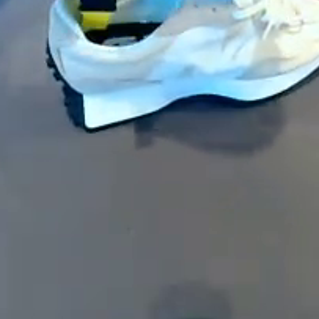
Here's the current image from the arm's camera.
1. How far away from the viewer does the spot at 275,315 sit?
I'd estimate 229 millimetres.
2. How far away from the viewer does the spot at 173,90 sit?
I'd estimate 298 millimetres.
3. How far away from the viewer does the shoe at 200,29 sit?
I'd estimate 241 millimetres.
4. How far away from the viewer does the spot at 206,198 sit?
I'd estimate 277 millimetres.
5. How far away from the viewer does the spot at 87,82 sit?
I'd estimate 273 millimetres.
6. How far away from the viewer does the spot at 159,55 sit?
I'd estimate 250 millimetres.
